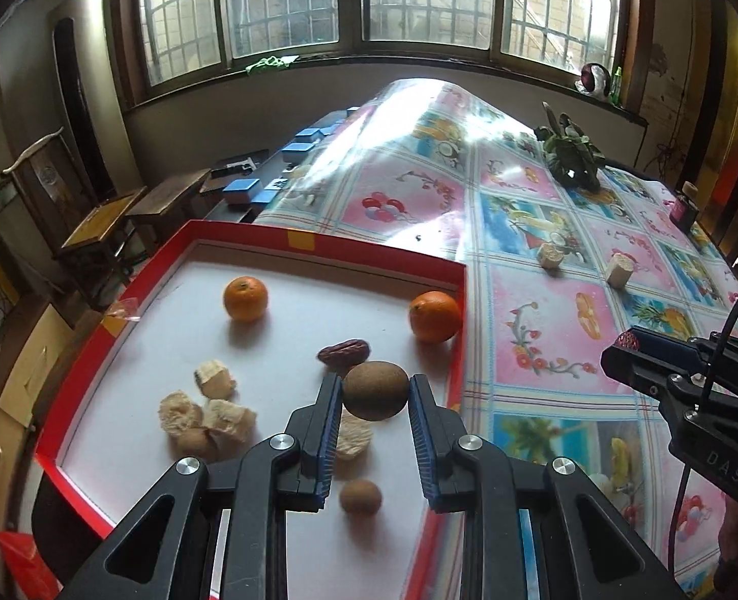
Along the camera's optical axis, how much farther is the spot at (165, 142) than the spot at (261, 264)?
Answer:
roughly 104.4 centimetres
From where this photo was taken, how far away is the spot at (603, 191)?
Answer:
roughly 41.6 centimetres
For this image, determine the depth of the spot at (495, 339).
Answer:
roughly 21.9 centimetres
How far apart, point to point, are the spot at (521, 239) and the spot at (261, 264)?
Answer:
roughly 26.2 centimetres
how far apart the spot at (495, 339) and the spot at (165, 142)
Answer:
roughly 187.5 centimetres
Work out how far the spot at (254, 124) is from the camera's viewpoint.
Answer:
roughly 125.3 centimetres
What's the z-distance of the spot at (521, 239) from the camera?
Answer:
roughly 30.2 centimetres
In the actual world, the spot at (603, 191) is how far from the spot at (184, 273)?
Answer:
roughly 63.1 centimetres
